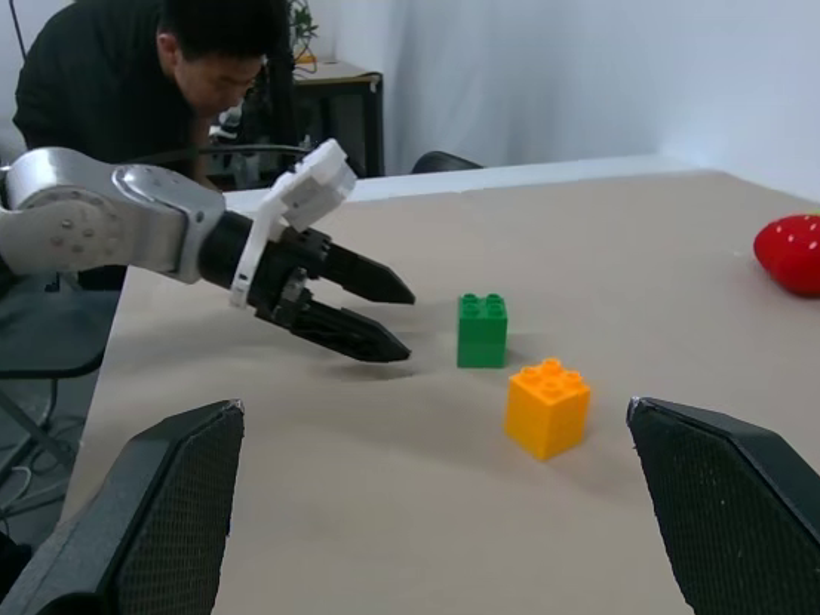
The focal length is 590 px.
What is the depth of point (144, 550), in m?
0.06
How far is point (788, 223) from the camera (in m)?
0.47
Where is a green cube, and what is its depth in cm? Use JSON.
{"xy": [482, 325], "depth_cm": 36.1}
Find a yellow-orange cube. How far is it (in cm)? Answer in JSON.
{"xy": [547, 399], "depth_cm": 28.7}
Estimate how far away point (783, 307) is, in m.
0.43
